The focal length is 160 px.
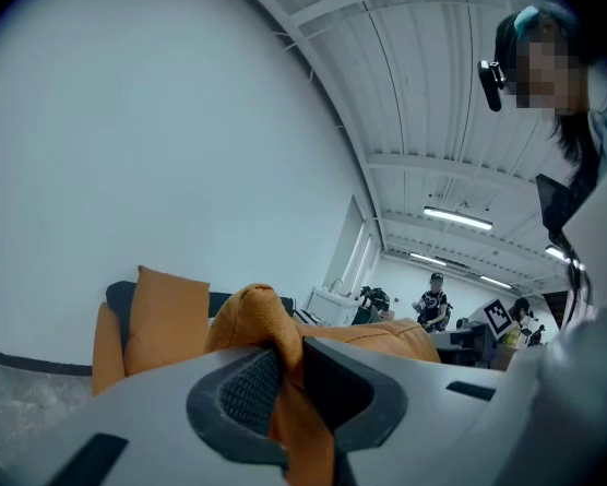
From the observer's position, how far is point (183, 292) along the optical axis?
689mm

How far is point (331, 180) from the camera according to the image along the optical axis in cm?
194.9

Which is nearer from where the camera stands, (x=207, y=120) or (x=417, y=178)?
(x=207, y=120)

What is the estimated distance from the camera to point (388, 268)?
5.164 meters

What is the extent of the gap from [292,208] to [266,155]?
19.72 inches

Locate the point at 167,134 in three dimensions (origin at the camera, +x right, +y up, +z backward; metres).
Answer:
(-0.649, 0.554, -0.590)

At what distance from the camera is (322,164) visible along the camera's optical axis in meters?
1.740

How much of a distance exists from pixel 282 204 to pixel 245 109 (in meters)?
0.756

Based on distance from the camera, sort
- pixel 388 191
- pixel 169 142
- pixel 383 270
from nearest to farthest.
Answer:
pixel 169 142
pixel 388 191
pixel 383 270

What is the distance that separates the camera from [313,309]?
203.9 cm

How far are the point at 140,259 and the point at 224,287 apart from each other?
56.9 cm

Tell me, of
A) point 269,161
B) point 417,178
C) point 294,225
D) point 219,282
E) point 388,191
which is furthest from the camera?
point 388,191

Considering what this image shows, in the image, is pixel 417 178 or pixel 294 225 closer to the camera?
pixel 294 225

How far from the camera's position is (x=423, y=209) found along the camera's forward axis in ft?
9.848

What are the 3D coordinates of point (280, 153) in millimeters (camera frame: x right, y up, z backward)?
(-176, 713, -1228)

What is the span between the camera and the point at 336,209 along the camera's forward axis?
7.269 ft

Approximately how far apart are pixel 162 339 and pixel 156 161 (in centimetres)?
81.4

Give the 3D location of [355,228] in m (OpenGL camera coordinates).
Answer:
(1.142, 0.320, -3.595)

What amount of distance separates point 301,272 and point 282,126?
1423 mm

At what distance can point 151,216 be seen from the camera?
615 millimetres

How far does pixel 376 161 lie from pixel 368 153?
19.5cm

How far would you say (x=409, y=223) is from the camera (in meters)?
3.462

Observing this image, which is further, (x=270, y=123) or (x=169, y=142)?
(x=270, y=123)
